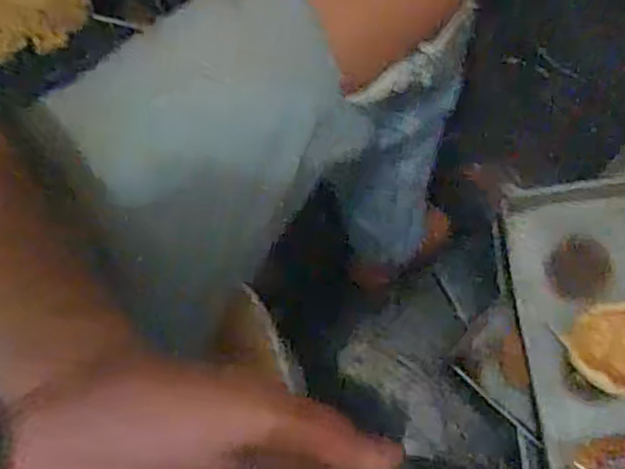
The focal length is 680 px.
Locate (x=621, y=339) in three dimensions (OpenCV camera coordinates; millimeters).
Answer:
(327, 112, 688)

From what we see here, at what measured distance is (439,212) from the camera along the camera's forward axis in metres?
0.80

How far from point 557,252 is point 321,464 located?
1.966 feet

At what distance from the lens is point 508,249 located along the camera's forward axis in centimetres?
77.8

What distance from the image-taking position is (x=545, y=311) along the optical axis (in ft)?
2.53

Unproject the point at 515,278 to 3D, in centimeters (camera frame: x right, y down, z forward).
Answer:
(24.0, 5.2, 77.9)

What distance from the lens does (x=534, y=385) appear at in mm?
775

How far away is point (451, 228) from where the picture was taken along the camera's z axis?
803 mm

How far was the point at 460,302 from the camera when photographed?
0.82 m

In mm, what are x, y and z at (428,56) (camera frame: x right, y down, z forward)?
(84, -128, 477)

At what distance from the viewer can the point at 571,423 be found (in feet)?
2.44

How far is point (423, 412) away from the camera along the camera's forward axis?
83.6cm

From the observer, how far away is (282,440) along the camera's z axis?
0.24 metres

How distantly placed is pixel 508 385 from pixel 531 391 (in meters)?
0.03

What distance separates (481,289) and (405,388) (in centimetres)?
16.0

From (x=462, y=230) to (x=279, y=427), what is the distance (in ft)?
1.94

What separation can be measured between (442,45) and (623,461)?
480mm

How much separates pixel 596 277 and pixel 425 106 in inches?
13.25
